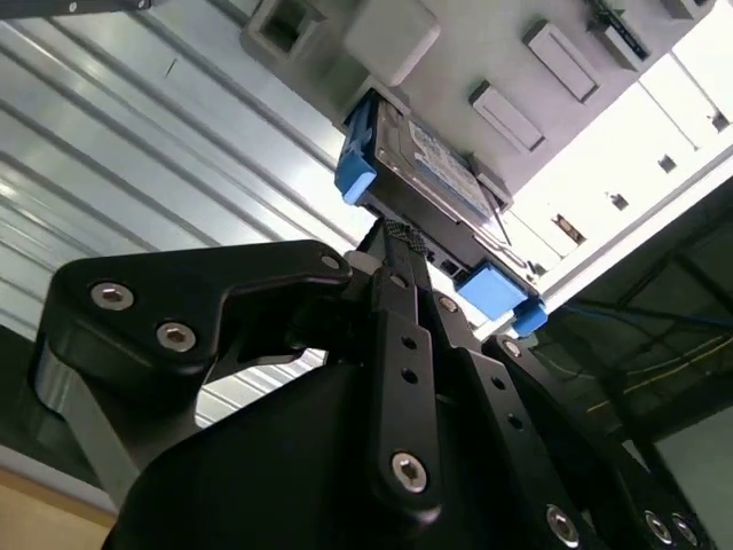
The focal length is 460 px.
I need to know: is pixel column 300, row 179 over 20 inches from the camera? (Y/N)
N
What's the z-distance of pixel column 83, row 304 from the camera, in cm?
6.7 centimetres
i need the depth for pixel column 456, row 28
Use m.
0.282 metres
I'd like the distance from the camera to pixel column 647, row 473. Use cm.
9.3 centimetres
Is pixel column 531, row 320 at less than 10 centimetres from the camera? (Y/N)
N
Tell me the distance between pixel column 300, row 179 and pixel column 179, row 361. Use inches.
11.7 inches
